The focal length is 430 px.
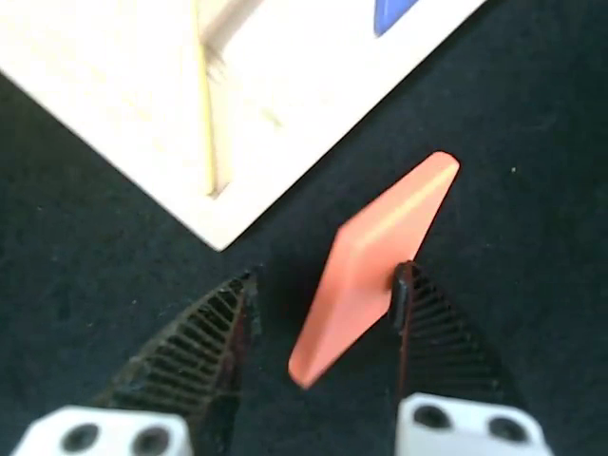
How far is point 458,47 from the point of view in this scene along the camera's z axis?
102 millimetres

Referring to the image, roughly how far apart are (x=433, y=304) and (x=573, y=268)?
0.176 feet

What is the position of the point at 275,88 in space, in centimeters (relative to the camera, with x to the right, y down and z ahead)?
(-0.6, -3.2, 10.4)

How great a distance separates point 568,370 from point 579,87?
0.301ft

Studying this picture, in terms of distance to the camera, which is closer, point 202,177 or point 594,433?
point 202,177

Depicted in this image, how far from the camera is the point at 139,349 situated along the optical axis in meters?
0.134

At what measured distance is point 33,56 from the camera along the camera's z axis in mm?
97

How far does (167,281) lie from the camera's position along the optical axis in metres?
0.125

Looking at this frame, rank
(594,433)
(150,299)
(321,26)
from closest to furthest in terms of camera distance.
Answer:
(321,26) → (150,299) → (594,433)

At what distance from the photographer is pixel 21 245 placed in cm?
11.9

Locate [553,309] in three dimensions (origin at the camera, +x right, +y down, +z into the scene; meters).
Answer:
(0.078, 0.027, 0.133)

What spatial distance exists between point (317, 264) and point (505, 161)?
5.8 centimetres

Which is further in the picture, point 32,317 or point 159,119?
point 32,317

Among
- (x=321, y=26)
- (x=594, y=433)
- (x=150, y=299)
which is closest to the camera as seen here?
(x=321, y=26)

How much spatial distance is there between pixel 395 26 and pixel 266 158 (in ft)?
0.139

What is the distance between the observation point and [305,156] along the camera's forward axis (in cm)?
10.7

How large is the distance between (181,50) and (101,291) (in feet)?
0.236

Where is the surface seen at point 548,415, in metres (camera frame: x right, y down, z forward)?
(0.087, 0.068, 0.151)

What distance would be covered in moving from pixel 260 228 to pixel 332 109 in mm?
38

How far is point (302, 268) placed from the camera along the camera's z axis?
0.411 feet

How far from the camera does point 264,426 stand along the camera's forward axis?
149 mm

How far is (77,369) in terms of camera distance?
137 mm

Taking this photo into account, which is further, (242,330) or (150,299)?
(150,299)
